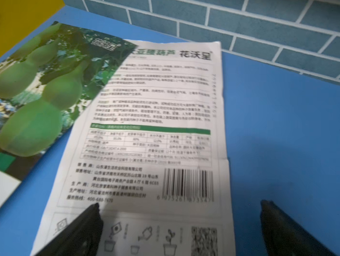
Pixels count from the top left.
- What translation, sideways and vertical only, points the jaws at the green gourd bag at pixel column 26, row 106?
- Left by 4.8 in, up by 1.4 in
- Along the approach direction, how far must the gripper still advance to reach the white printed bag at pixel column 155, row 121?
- 1.9 in
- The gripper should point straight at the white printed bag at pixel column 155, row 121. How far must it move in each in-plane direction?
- Left by 0.7 in, up by 1.1 in
